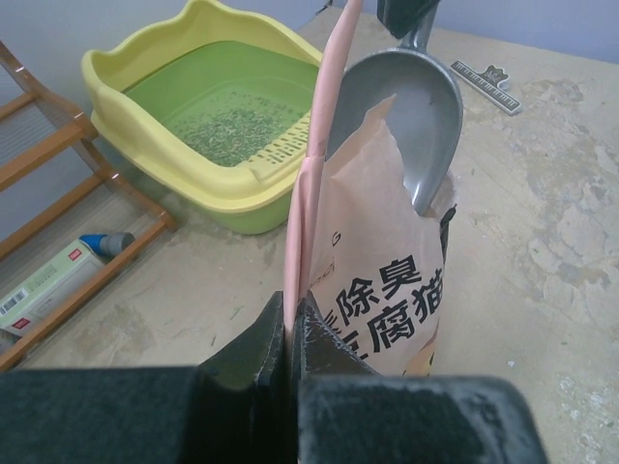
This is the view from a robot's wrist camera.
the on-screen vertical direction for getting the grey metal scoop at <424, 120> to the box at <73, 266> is down
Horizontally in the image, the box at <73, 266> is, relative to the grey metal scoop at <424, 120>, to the left.
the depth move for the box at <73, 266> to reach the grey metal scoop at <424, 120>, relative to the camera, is closer
